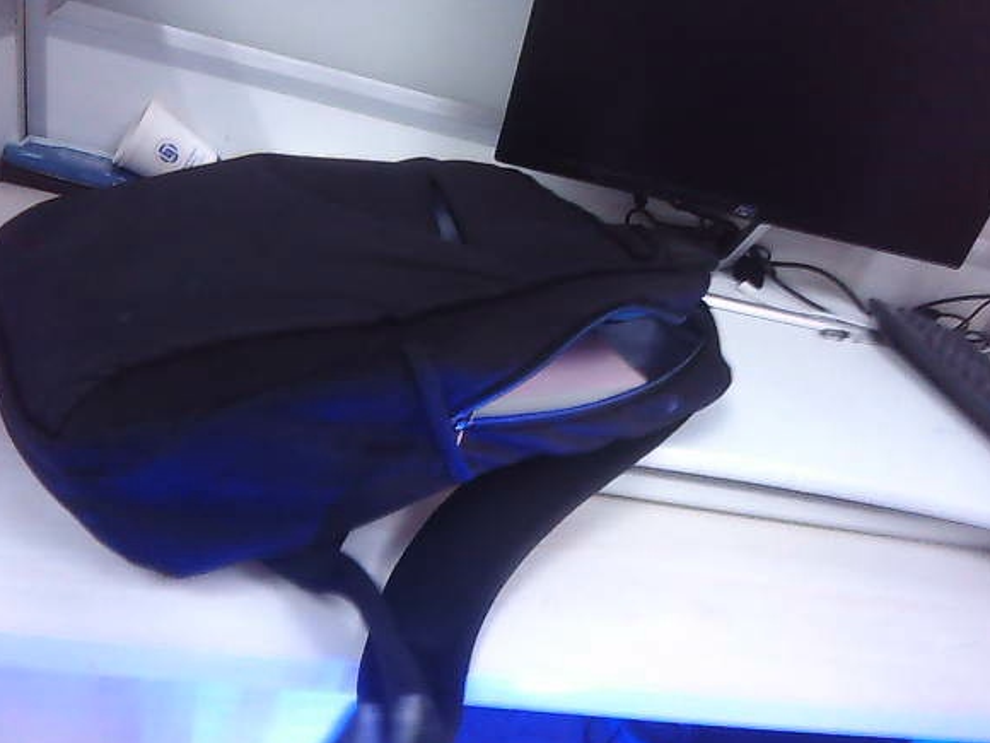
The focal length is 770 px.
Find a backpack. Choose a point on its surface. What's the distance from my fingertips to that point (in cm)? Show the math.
Where the fingertips would meet: pixel (392, 721), depth ~ 9.5 cm
Backpack: pixel (255, 352), depth ~ 37.9 cm
Ahead = object depth - fingertip depth = 37.9 - 9.5 = 28.4 cm
Right of the fingertips ~ -9.5 cm
Down from the fingertips ~ -6.6 cm
Distance = sqrt(ahead**2 + right**2 + down**2) = sqrt(28.4**2 + (-9.5)**2 + (-6.6)**2) = 30.7 cm
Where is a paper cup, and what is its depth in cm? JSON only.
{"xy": [159, 144], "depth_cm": 76.1}
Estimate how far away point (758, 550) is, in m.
0.55
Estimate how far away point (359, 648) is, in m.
0.39
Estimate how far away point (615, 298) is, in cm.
45.4
